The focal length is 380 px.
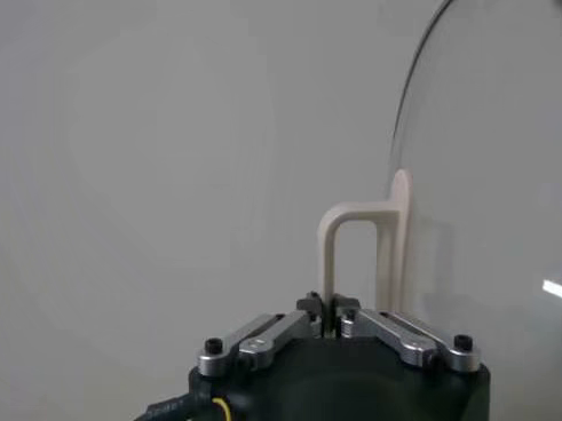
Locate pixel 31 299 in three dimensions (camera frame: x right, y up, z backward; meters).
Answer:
(-0.418, -0.149, -0.655)

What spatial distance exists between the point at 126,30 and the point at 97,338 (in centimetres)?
48.7

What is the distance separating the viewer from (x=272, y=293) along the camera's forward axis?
574 mm

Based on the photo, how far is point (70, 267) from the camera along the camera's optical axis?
630 millimetres

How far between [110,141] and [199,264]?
0.742 ft

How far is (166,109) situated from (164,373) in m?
0.430

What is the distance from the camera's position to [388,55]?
0.480 metres

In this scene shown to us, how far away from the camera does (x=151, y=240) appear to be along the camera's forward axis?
0.595 metres

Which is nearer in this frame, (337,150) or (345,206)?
(345,206)

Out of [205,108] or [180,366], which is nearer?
[205,108]

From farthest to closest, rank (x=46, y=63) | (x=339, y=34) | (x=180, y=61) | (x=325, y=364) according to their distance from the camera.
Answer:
1. (x=46, y=63)
2. (x=180, y=61)
3. (x=339, y=34)
4. (x=325, y=364)

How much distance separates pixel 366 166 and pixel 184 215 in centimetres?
27.7

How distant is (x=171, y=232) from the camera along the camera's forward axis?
1.919 ft

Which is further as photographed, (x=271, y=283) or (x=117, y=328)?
(x=117, y=328)

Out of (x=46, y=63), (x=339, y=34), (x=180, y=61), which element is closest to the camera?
(x=339, y=34)

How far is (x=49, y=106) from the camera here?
0.585m

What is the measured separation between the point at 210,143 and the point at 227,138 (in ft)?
0.087

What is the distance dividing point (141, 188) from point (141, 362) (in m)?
0.297

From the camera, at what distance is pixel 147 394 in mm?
658

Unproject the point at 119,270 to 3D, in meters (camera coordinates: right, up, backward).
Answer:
(-0.256, -0.096, -0.616)

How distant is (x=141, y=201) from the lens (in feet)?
1.918

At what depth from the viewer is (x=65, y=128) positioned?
1.923ft

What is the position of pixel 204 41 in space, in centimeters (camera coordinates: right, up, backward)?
(-10.3, 22.8, -51.8)
